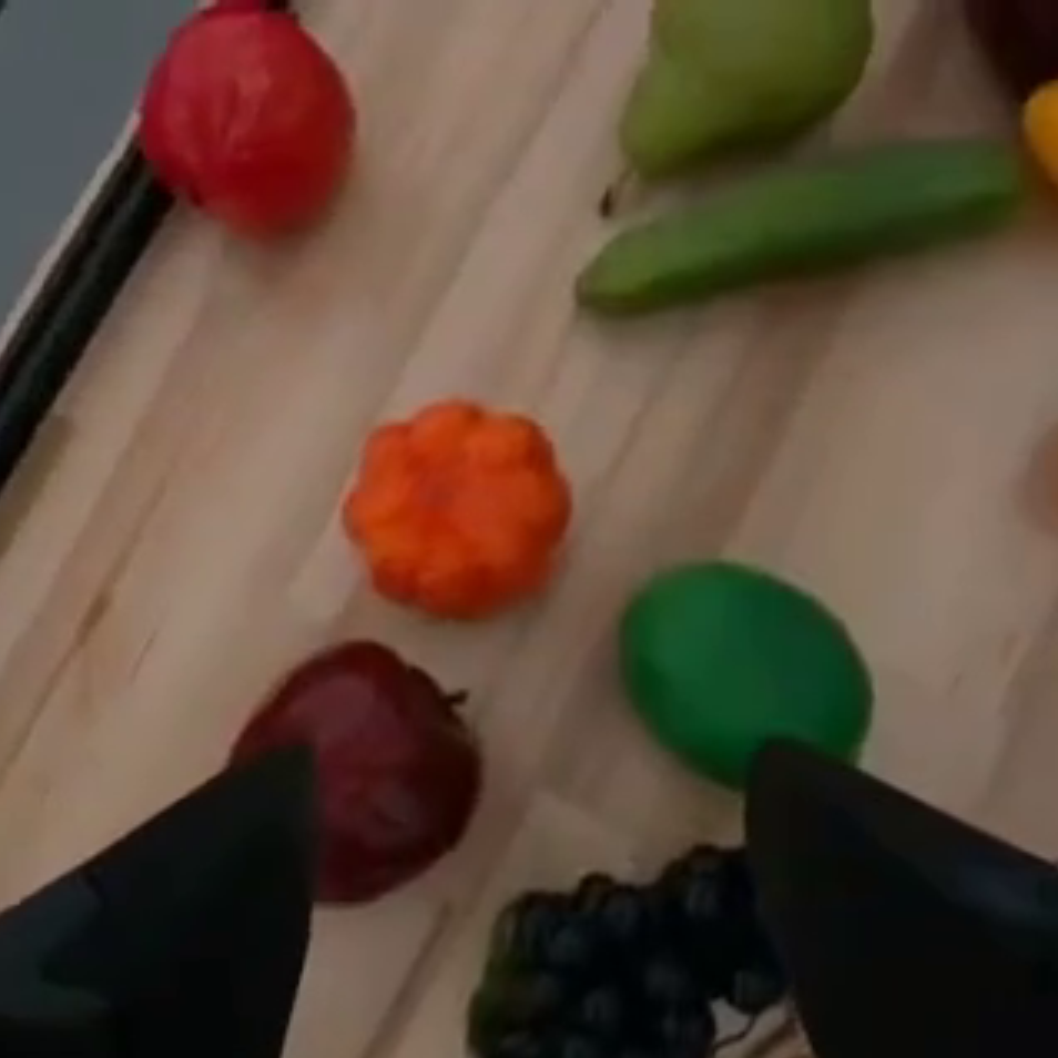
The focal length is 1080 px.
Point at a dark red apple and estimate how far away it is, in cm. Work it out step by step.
Pixel: (354, 703)
Opposite edges: (305, 664), (428, 866)
Span in the image = sqrt((428 - 305)^2 + (866 - 664)^2) = 237 px
Real span: about 7.5 cm
Distance from the camera = focal length * real span / span in the image = 1080 * 7.5 / 237 = 34.2 cm
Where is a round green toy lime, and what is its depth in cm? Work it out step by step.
Pixel: (746, 670)
Opposite edges: (630, 696), (850, 642)
Span in the image = sqrt((850 - 630)^2 + (696 - 642)^2) = 227 px
Real span: about 7.0 cm
Distance from the camera = focal length * real span / span in the image = 1080 * 7.0 / 227 = 33.3 cm
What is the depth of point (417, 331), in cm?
43.3
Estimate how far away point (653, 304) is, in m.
0.41
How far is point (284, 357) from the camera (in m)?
0.44
